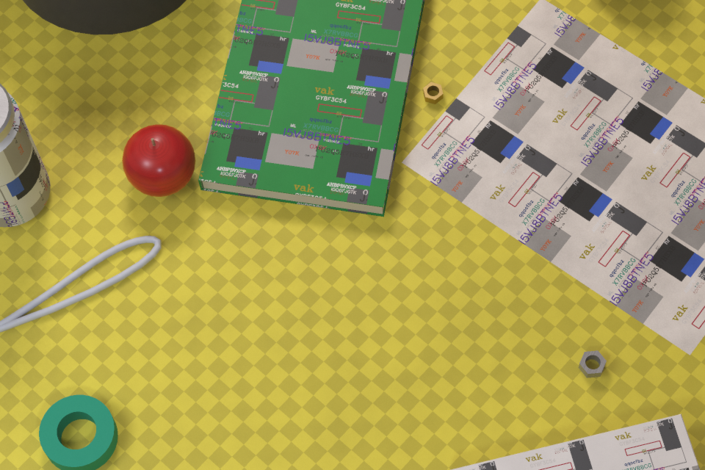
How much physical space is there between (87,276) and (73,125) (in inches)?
5.84

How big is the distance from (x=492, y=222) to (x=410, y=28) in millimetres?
196

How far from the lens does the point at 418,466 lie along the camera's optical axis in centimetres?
136.9

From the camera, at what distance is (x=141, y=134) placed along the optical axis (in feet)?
4.743

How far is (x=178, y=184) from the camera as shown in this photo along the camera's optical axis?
1448 millimetres

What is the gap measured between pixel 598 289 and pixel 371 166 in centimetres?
21.9

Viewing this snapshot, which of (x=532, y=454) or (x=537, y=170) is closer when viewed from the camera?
(x=532, y=454)

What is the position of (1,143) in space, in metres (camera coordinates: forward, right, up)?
(1.356, -0.279, 0.073)

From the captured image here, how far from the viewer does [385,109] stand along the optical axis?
1.485 m

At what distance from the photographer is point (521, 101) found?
1505 millimetres

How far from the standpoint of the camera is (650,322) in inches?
55.66

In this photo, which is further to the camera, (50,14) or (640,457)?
(50,14)

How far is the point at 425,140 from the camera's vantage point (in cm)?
149.3

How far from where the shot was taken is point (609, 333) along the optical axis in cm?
141.1

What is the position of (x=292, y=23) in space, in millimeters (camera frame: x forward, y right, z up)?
(1526, -54, 190)

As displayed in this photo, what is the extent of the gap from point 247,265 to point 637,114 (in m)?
0.367
